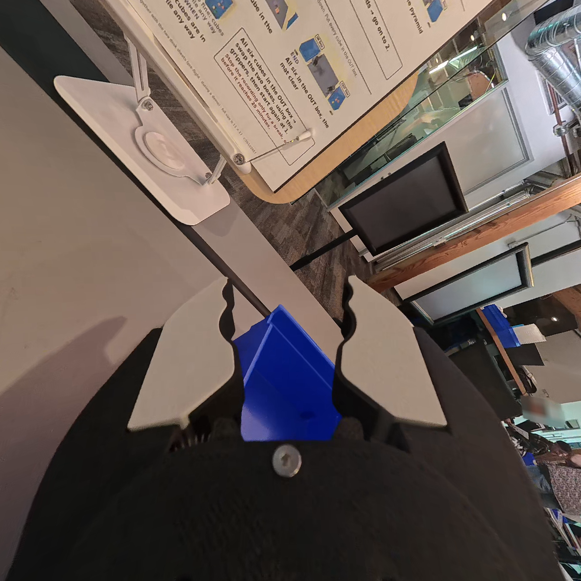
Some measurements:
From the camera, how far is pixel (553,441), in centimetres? 369.5 centimetres.
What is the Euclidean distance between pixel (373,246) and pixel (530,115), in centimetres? 362.7 centimetres.
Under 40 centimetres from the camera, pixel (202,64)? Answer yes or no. Yes.
